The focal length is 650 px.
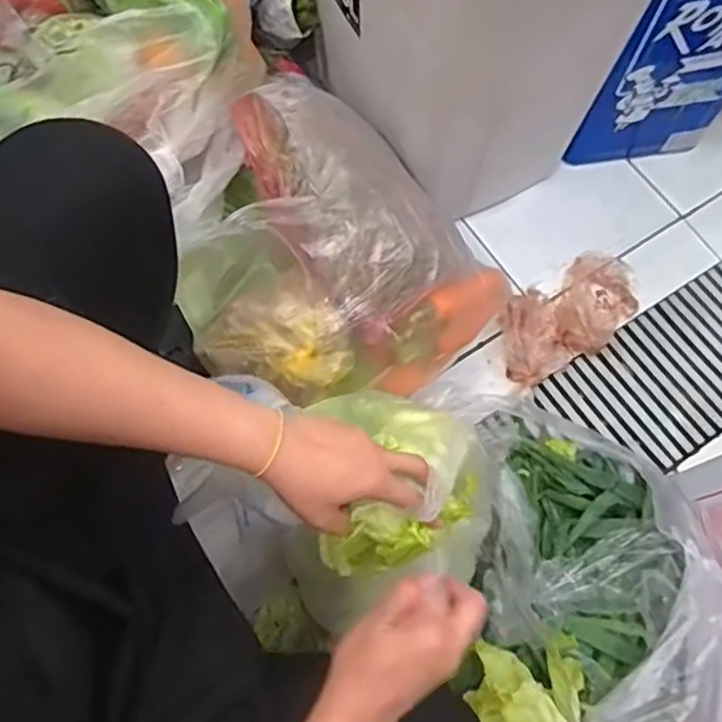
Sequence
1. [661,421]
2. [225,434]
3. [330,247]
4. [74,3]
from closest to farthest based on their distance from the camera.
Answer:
[225,434]
[330,247]
[74,3]
[661,421]

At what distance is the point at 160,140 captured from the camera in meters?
0.779

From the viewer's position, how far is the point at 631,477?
0.832 meters

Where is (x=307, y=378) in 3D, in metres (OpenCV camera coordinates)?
(-0.063, 0.021, 0.754)

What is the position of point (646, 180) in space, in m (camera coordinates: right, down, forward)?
(0.465, -0.295, 1.057)

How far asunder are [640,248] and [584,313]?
169mm

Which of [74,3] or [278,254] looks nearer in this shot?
[278,254]

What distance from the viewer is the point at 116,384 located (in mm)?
428

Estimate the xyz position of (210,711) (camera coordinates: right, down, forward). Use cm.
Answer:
(-11.3, 26.4, 49.0)

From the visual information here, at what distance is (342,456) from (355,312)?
259 millimetres

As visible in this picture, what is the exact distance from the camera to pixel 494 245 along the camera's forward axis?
103.0 centimetres

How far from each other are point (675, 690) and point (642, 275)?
59.8 centimetres

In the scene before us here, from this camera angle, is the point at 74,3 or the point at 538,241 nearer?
the point at 74,3

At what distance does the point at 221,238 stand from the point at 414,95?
56.1 centimetres

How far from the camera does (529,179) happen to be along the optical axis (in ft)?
3.407

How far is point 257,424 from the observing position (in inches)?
18.85

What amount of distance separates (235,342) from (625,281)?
0.591m

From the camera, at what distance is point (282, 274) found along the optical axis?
739 mm

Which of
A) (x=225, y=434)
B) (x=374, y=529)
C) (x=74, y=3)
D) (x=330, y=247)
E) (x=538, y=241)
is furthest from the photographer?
(x=538, y=241)

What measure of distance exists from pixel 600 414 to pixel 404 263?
0.383 meters

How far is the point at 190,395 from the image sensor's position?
456 mm

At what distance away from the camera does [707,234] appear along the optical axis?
1.027 m

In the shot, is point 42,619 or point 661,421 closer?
point 42,619
